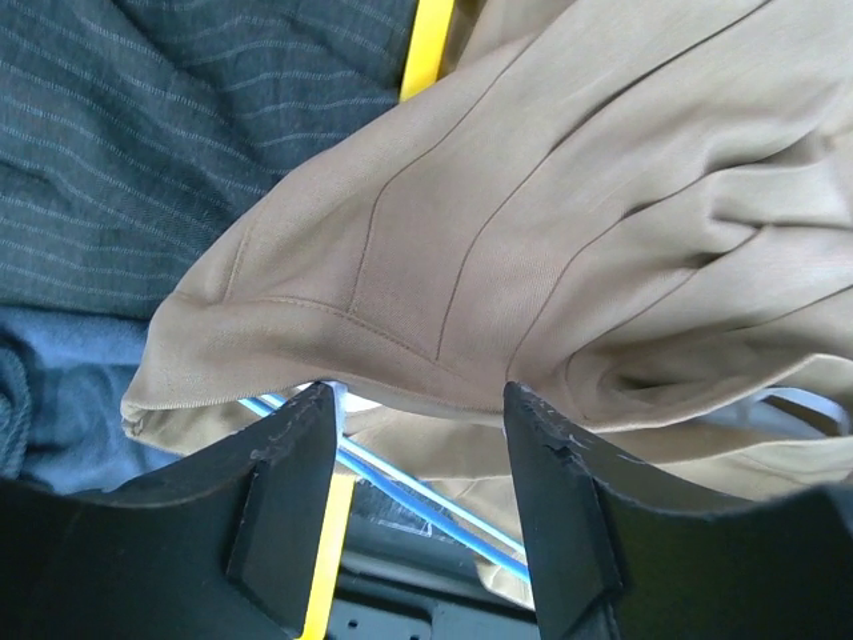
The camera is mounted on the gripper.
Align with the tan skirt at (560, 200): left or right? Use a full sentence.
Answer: Relative to my fingers, the tan skirt at (560, 200) is on my right.
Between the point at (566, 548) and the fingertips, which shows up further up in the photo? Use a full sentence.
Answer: The fingertips are further up in the photo.
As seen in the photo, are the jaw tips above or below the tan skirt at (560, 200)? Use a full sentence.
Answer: The jaw tips appear below the tan skirt at (560, 200) in the photo.
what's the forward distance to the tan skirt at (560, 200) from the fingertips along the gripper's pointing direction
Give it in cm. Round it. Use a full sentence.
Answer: The forward distance from the fingertips along the tool axis to the tan skirt at (560, 200) is 9 centimetres.
